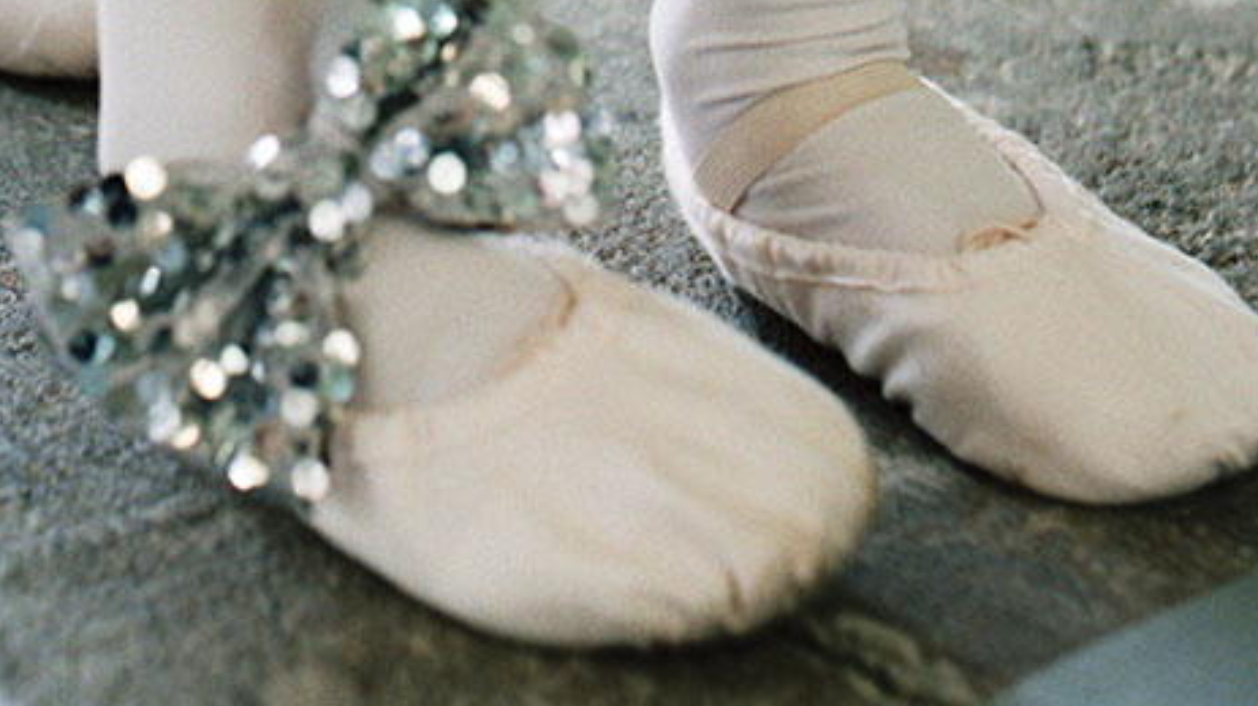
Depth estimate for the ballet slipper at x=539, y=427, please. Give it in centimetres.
Approximately 95.0 centimetres.

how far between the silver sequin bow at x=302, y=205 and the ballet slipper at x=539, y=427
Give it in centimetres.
Approximately 6.5 centimetres.

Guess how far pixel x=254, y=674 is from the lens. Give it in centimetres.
Approximately 93.4 centimetres.

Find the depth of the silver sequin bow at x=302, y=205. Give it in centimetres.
Approximately 96.6 centimetres.

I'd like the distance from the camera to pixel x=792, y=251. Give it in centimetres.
Approximately 104.1 centimetres.

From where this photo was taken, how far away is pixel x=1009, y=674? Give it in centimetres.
Approximately 93.2 centimetres.

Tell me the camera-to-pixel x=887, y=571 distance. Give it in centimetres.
Approximately 96.6 centimetres.

